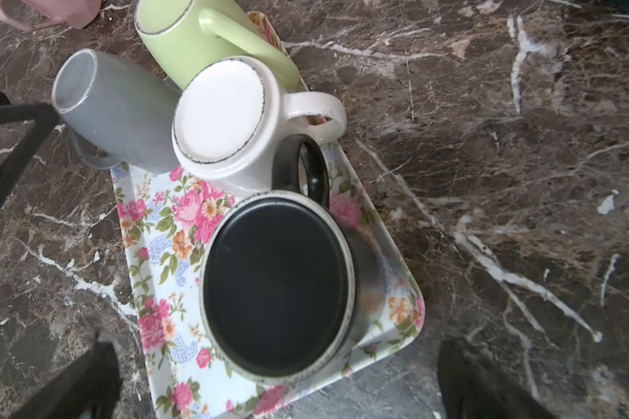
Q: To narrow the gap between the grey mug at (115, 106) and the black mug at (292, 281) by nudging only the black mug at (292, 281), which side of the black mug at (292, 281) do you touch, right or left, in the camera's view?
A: right
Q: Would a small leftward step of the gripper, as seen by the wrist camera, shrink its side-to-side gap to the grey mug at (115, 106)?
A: yes
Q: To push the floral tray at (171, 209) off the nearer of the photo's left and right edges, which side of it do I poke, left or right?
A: right
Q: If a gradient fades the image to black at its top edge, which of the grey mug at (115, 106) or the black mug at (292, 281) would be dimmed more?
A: the grey mug
